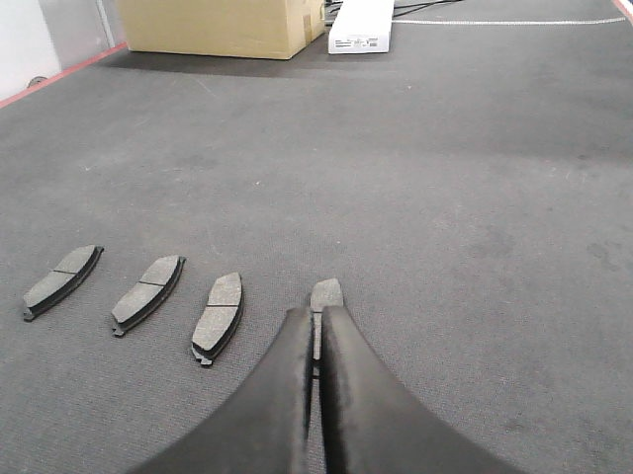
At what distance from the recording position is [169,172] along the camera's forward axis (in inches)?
28.81

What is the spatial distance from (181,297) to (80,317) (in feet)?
0.33

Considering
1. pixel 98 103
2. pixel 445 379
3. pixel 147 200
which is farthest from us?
pixel 98 103

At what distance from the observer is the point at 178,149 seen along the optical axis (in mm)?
792

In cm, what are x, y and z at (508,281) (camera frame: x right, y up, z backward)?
(19.4, -6.1, -49.1)

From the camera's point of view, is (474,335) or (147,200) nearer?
(474,335)

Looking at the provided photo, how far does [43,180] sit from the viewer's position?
29.16 inches

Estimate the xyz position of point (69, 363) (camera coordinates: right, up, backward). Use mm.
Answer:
(-223, -131, -450)

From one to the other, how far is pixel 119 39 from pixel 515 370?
1382mm

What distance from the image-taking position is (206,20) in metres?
1.16

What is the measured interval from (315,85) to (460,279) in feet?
2.02

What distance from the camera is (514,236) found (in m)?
0.55

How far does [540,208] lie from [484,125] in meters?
0.24

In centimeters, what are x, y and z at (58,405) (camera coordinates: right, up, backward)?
(-21.4, -15.5, -41.5)

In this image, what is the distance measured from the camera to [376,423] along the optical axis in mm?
76

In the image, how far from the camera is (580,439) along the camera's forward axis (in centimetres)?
35.6

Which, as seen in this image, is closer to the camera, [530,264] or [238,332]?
[238,332]

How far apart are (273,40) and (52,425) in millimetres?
935

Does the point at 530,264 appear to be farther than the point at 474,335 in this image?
Yes

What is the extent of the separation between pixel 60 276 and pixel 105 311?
0.247 feet

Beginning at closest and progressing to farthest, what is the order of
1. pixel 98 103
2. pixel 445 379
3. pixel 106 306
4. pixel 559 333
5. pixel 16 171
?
pixel 445 379, pixel 559 333, pixel 106 306, pixel 16 171, pixel 98 103

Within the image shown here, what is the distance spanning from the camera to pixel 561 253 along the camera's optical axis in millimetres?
521

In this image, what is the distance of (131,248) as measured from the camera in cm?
58.5
